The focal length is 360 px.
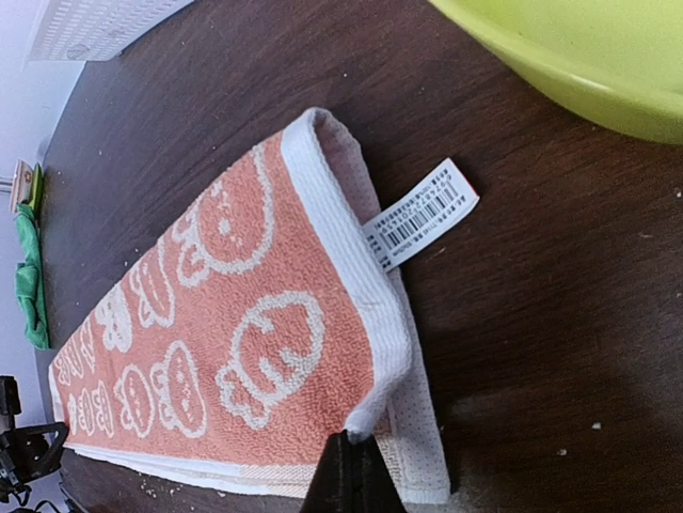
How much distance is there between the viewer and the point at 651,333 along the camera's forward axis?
0.066 meters

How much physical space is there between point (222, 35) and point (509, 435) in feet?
0.766

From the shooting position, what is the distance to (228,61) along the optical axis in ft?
0.558

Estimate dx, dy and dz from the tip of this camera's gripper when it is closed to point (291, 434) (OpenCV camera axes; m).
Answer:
(-0.020, 0.007, 0.020)

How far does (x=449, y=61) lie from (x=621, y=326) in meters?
0.092

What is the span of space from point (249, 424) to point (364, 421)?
6.0 cm

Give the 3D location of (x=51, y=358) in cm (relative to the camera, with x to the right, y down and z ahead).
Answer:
(-46.6, 16.4, 42.3)

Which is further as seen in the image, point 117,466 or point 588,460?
point 117,466

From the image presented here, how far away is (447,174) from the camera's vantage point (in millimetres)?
99

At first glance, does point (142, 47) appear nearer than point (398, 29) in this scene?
No

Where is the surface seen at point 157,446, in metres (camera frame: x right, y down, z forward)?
(-0.113, 0.115, 0.175)

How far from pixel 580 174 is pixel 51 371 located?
55.9 cm

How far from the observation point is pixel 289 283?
0.374 ft

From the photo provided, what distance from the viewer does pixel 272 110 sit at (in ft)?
0.477

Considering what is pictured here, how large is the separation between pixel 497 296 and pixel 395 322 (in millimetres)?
29

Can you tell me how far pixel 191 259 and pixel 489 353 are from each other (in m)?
0.119

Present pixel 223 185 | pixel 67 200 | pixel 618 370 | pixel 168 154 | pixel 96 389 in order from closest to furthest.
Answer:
1. pixel 618 370
2. pixel 223 185
3. pixel 168 154
4. pixel 96 389
5. pixel 67 200

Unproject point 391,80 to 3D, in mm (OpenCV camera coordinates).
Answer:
(15, -59, 113)

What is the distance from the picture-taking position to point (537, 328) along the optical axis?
8.4 cm

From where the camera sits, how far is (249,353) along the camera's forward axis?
124 millimetres

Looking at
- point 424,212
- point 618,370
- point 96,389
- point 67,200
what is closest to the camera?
point 618,370

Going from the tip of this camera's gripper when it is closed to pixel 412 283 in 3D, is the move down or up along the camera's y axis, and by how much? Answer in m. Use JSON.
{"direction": "up", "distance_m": 0.046}

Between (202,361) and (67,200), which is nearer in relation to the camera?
(202,361)

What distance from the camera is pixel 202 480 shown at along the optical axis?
153mm

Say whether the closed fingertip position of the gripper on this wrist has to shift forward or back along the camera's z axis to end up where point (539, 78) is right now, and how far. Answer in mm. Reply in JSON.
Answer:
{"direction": "back", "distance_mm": 42}

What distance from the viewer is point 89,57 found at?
277mm

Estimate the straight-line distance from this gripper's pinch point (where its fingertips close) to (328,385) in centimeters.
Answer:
2.1
